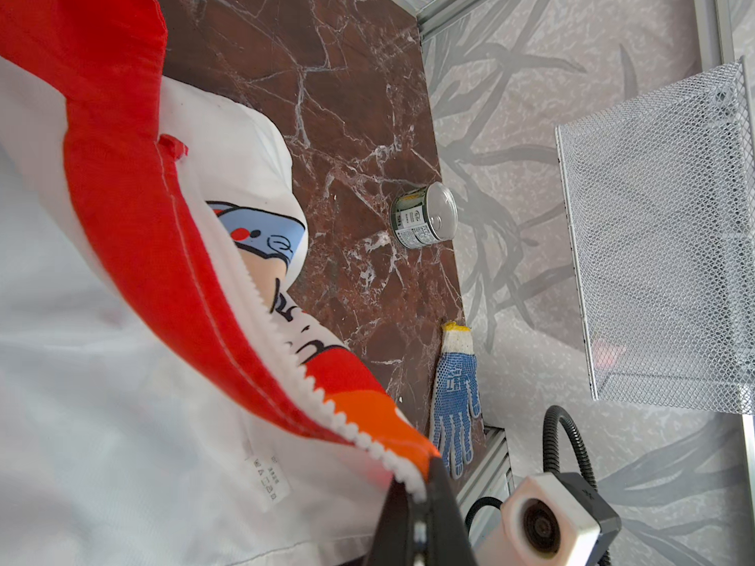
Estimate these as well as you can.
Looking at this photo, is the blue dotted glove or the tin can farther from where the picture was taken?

The blue dotted glove sits farther back.

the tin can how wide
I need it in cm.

Around 9.1 cm, I'd say.

